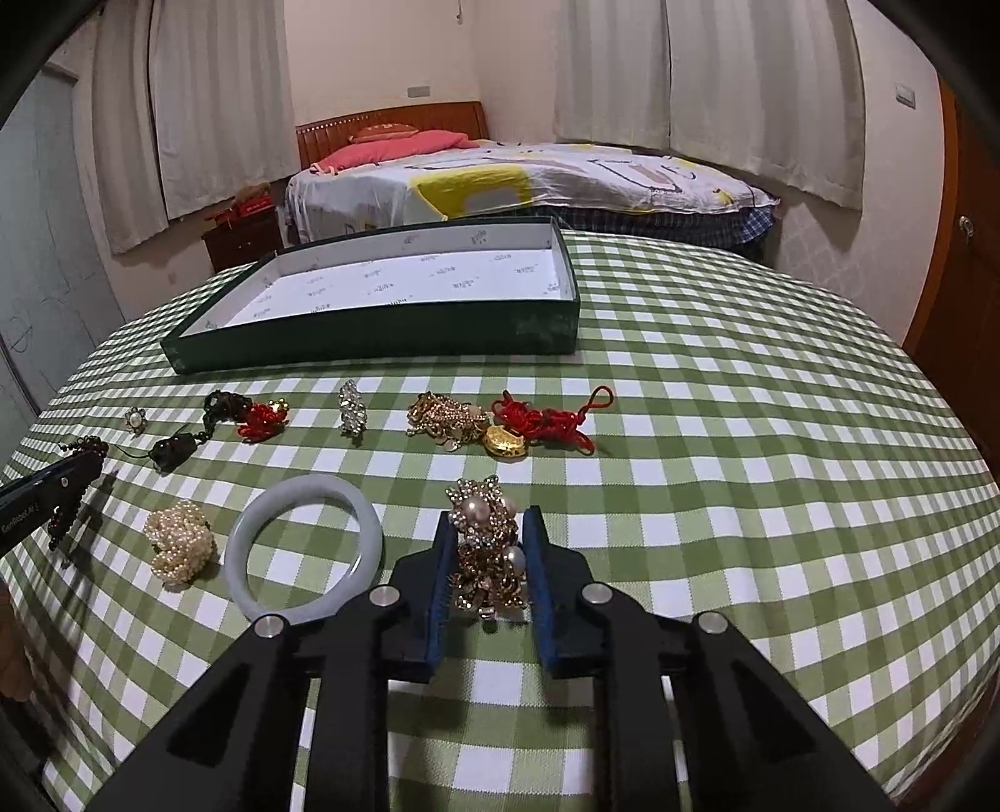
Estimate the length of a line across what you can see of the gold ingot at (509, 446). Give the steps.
Real size ≈ 2.1 cm
Endpoints: (484, 434), (526, 454)
Size in pixels = √((526 - 484)² + (454 - 434)²) = 47 px
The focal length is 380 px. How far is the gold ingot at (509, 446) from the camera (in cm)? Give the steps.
Distance = focal length × real size / size in pixels = 380 × 2.1 / 47 = 17.0 cm
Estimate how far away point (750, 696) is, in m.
0.042
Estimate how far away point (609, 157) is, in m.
0.976
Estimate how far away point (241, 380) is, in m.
0.234
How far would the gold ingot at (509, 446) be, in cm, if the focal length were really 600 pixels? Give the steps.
Distance = focal length × real size / size in pixels = 600 × 2.1 / 47 = 26.8 cm
